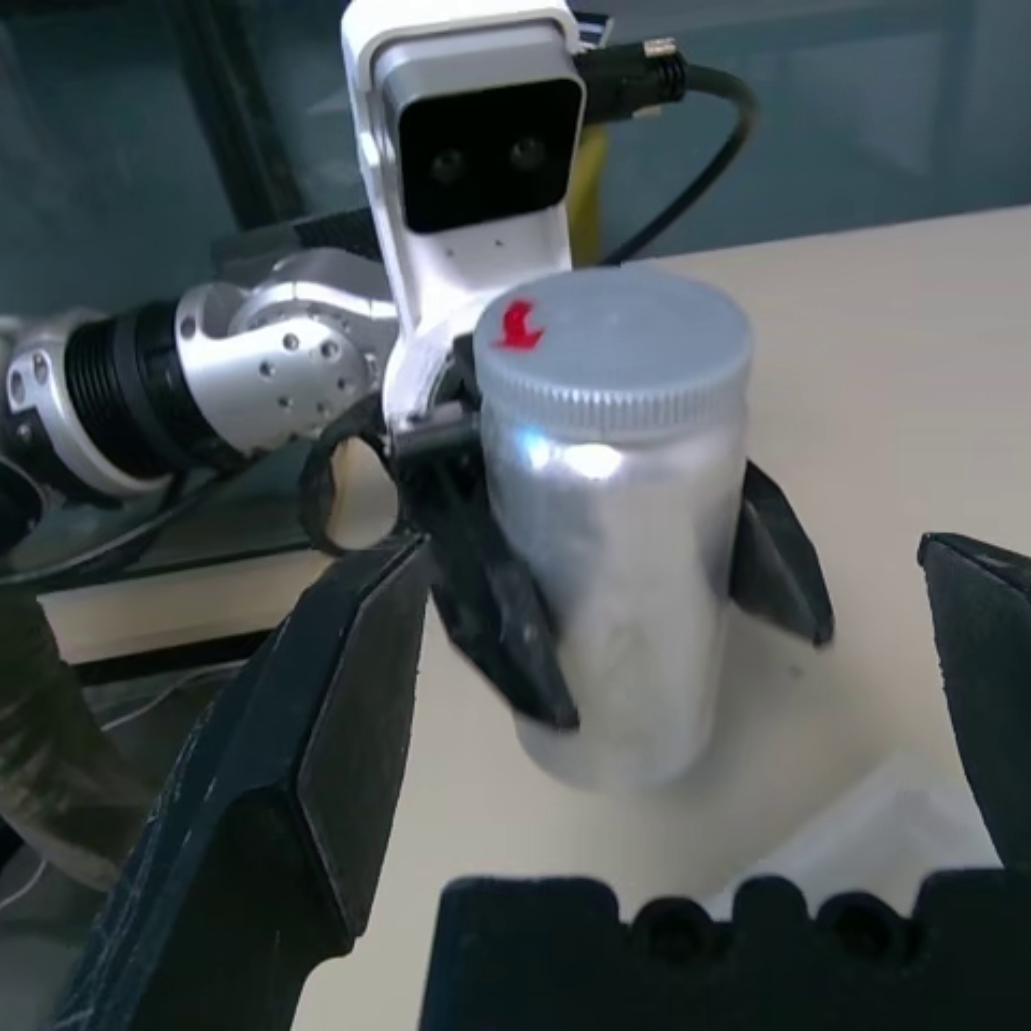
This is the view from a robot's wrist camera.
depth of the bottle
(Unit: mm) Return JSON.
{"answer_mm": 168}
What width must the gripper clear to close on the bottle (mm)? Return JSON.
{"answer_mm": 49}
Give the true size of the bottle along its longest axis. (Unit: mm) Return JSON.
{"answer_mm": 118}
